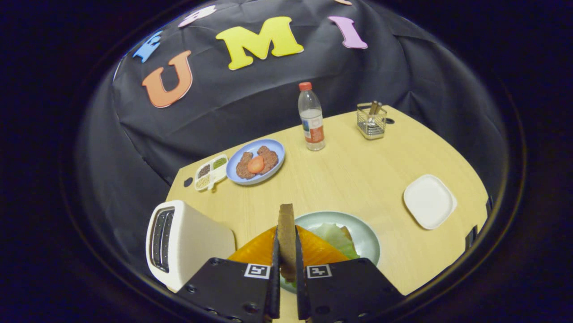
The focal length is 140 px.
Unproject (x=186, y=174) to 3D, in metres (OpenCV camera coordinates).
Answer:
(-0.490, 0.051, 0.545)

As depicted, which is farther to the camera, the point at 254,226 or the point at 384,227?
the point at 254,226

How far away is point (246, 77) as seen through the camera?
0.526 meters

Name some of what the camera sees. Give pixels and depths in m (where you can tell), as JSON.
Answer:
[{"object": "water bottle", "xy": [310, 117]}, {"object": "leafy greens", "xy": [334, 237]}, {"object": "white toaster", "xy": [187, 242], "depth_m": 0.133}, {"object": "white square tray", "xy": [430, 201]}, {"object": "bread slice", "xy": [286, 233]}, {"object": "small divided dish", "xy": [211, 171], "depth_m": 0.475}]

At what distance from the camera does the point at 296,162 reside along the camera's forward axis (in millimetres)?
437

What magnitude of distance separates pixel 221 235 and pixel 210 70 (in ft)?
2.445

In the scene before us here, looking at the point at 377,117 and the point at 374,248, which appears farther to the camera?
the point at 377,117

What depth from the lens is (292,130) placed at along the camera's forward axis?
60.2cm

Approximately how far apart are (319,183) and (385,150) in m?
0.249

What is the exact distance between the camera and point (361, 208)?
0.266 m

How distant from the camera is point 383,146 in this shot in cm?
39.6

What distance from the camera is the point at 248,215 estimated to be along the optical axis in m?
0.320

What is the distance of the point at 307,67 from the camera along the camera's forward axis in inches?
21.10

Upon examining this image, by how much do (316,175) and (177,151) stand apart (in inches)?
30.66

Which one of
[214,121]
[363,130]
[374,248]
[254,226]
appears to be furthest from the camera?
[214,121]

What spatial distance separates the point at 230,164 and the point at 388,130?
1.985 ft

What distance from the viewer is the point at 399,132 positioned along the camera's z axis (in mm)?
420

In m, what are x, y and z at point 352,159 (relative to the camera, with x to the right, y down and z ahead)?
(0.177, -0.017, 0.388)
